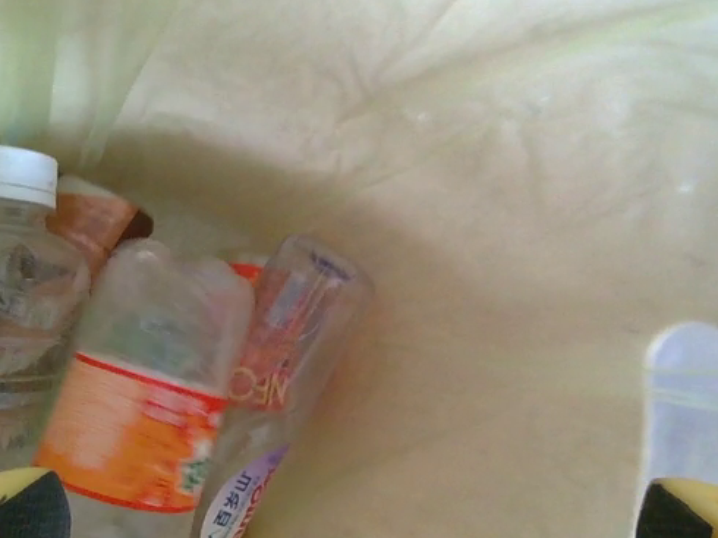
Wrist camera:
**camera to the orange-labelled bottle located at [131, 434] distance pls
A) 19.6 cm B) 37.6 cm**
A) 19.6 cm

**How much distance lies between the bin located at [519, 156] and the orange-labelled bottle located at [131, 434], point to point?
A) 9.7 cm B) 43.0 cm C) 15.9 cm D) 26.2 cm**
C) 15.9 cm

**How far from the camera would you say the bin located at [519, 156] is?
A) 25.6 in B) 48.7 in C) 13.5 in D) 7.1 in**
D) 7.1 in

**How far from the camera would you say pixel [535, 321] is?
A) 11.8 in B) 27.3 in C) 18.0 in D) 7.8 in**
D) 7.8 in

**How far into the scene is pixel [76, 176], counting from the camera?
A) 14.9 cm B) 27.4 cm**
B) 27.4 cm

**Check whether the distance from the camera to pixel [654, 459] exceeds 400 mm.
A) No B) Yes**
A) No

